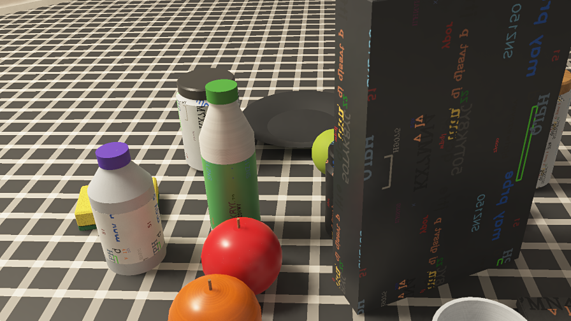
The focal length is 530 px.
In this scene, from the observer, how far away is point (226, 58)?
1066mm

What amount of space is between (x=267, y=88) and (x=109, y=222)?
0.484 meters

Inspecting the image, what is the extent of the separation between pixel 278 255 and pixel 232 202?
81mm

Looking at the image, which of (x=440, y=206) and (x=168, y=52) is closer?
(x=440, y=206)

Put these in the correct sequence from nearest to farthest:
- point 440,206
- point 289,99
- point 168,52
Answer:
point 440,206
point 289,99
point 168,52

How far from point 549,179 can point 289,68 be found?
520mm

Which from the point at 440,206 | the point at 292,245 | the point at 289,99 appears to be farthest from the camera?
the point at 289,99

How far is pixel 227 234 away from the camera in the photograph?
48.0cm

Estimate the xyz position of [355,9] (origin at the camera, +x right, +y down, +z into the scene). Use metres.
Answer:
(0.047, -0.102, 0.359)

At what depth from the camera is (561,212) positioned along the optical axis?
60.0 cm

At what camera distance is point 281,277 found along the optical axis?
1.730 ft

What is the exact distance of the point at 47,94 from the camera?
0.941 m

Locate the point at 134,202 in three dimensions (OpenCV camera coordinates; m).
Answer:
(-0.141, 0.039, 0.499)

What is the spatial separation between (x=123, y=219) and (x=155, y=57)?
25.56 inches

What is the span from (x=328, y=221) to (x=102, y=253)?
0.796 feet

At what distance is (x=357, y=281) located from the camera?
1.521 feet

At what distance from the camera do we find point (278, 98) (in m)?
0.855

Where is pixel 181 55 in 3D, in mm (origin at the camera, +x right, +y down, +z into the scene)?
(-213, -214, 1088)

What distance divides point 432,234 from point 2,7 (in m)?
1.363

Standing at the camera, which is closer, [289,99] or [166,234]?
[166,234]

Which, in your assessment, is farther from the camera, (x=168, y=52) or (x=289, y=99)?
(x=168, y=52)

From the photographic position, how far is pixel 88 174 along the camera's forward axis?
0.707m

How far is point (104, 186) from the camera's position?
49.4cm
